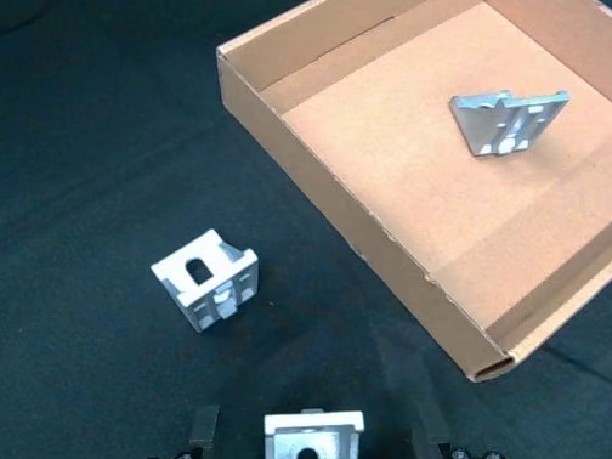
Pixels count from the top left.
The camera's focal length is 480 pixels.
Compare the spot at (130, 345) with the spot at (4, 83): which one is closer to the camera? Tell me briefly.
That would be the spot at (130, 345).
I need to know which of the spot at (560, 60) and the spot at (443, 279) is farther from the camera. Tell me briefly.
Probably the spot at (560, 60).
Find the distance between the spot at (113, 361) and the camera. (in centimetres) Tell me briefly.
Depth: 20.5 cm.
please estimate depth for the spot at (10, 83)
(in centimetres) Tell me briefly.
Looks like 26.9 cm.
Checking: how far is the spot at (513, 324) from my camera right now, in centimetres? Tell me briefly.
About 22.5 cm.
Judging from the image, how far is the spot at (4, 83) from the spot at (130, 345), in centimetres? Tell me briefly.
Looks like 17.6 cm.
